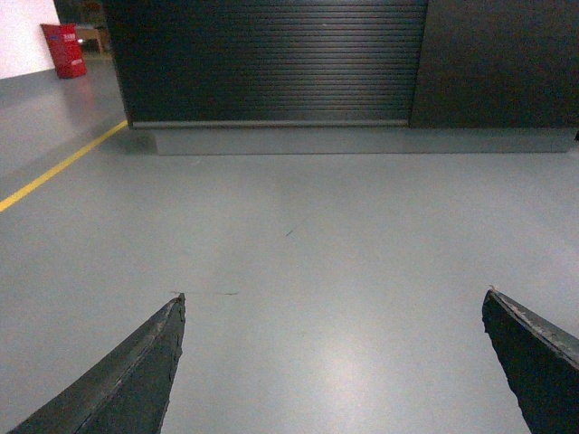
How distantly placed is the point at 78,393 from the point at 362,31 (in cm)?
176.3

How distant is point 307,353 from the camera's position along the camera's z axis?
79.5 centimetres

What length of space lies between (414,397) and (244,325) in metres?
0.40

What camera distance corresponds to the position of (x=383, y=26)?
5.122ft

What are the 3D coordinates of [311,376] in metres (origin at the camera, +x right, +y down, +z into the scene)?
(0.032, 0.316, 0.749)

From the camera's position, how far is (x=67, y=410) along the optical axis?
0.209ft

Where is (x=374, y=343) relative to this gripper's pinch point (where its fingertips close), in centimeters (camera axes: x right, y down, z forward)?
(16.7, 24.5, 71.3)

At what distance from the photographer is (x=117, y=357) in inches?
2.99

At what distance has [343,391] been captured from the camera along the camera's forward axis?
724 mm

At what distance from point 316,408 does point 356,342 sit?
18.2cm

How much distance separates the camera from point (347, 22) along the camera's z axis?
1548 mm

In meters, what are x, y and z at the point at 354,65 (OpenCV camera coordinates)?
(0.261, -0.719, 1.638)

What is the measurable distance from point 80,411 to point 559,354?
0.304ft

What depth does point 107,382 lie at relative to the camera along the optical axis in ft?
0.23

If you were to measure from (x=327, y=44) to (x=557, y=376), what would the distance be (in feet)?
5.69

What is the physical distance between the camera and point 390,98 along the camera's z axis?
5.596ft

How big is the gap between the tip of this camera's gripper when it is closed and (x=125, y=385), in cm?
5.3

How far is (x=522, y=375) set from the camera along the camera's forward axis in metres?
0.08

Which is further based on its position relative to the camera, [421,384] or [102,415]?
[421,384]

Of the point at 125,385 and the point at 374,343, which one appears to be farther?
the point at 374,343

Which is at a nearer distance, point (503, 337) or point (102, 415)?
point (102, 415)

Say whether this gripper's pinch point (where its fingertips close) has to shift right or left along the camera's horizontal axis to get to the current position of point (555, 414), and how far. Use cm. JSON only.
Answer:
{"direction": "right", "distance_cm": 4.3}

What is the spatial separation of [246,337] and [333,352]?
0.20m

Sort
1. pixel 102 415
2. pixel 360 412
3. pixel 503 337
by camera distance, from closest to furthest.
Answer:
pixel 102 415
pixel 503 337
pixel 360 412

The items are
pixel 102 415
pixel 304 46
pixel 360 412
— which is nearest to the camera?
pixel 102 415

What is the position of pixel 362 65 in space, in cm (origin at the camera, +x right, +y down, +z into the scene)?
(29.8, -71.9, 163.8)

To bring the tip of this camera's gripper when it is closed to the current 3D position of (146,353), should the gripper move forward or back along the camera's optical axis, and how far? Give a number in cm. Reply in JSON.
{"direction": "back", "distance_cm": 2.3}
